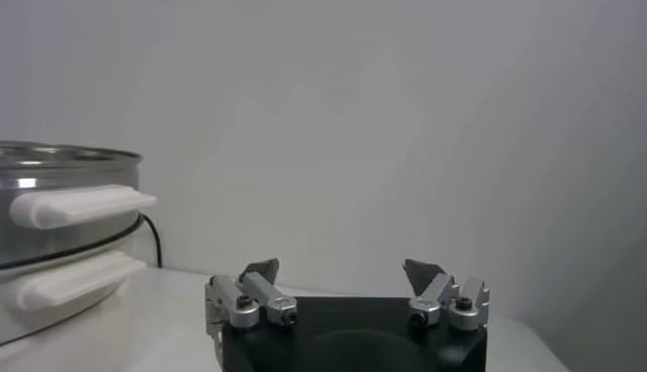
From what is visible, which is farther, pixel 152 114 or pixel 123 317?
pixel 152 114

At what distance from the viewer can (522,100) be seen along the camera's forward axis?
467 millimetres

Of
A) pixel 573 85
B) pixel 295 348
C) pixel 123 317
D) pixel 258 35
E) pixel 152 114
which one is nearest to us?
pixel 295 348

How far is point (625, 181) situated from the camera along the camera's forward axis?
18.04 inches

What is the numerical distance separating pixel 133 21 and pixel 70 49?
132 mm

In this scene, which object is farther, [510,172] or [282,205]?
[282,205]

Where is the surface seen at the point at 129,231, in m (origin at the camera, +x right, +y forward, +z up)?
(-0.190, 0.320, -0.040)

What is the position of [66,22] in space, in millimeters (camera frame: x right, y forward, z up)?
(-456, 581, 292)

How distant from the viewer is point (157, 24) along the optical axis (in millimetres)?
560

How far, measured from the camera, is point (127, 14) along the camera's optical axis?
1.854 ft

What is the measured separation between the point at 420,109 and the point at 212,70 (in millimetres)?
340

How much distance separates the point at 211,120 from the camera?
56.5 cm

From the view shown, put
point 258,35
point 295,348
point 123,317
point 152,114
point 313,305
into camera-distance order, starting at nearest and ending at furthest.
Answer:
point 295,348 → point 313,305 → point 123,317 → point 258,35 → point 152,114

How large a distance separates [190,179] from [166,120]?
11.1 centimetres

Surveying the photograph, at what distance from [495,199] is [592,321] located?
23.1cm

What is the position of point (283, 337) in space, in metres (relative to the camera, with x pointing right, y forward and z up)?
(-0.018, 0.135, -0.060)

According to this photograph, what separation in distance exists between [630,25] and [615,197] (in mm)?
226

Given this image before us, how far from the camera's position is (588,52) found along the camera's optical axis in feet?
1.459

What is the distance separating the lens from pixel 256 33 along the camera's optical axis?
1.742 ft

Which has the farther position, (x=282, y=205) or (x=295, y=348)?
(x=282, y=205)

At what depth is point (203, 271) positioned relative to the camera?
59.6cm

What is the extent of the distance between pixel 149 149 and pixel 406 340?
589 mm

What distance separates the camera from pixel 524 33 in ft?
1.494
